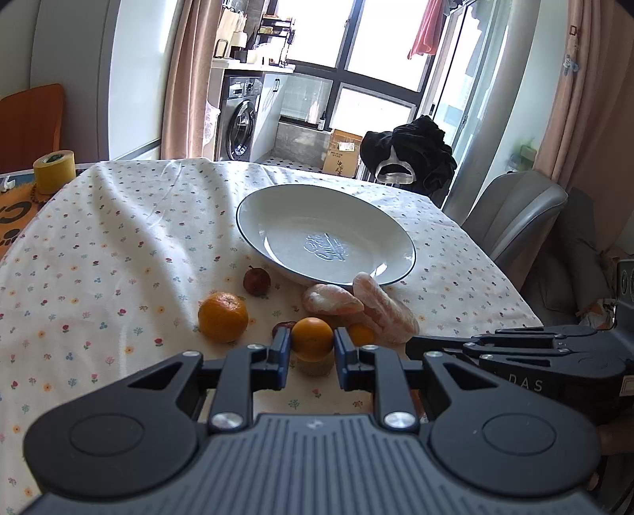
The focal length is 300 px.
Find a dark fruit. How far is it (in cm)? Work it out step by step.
Pixel: (256, 283)
Opposite edges: (250, 294), (263, 269)
Size in pixels = sqrt((263 - 250)**2 + (294 - 269)**2) = 28 px
Real size ~ 2.6 cm
Depth = focal length * real size / size in pixels = 300 * 2.6 / 28 = 27.9 cm
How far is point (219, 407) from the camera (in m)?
0.06
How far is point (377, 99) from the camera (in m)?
2.47
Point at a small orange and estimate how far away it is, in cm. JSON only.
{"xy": [223, 317], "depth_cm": 20.6}
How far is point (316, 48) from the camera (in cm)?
225.4
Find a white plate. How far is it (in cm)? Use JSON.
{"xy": [322, 235], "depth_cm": 37.4}
